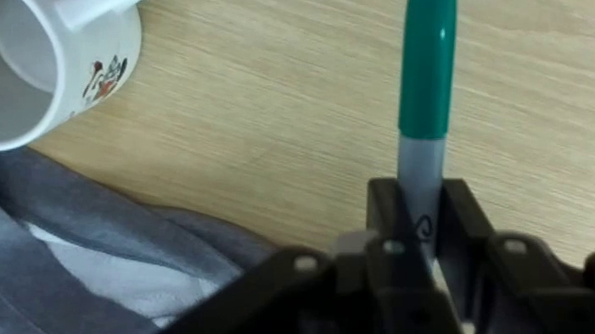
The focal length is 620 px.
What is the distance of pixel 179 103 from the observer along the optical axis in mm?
386

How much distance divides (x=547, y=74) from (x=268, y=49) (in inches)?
6.52

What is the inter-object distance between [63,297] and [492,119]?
0.303m

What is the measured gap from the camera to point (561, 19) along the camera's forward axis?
35.3 centimetres

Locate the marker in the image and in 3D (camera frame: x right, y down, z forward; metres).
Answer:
(430, 40), at (0.032, -0.031, 0.150)

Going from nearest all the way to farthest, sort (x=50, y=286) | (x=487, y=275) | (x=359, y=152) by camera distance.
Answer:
1. (x=487, y=275)
2. (x=359, y=152)
3. (x=50, y=286)

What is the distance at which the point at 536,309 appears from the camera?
0.328ft

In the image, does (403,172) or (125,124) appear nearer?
(403,172)

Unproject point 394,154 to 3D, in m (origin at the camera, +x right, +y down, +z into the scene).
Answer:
(0.060, -0.008, 0.389)

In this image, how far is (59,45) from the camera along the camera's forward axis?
0.272 metres

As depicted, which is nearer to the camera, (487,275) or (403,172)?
(487,275)

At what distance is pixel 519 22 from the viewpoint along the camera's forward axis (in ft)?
1.165

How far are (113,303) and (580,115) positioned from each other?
0.325 metres

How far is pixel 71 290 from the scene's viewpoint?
1.388ft

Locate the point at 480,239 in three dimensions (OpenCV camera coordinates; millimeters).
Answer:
(39, 16, 134)

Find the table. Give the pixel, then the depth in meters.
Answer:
(281, 101), 0.381 meters

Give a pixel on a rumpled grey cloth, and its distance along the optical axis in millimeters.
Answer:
[35, 303], 420 millimeters

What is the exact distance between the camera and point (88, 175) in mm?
408

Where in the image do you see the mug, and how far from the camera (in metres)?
(98, 36), 0.303 metres

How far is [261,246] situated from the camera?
1.345 feet

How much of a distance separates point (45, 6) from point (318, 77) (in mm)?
162
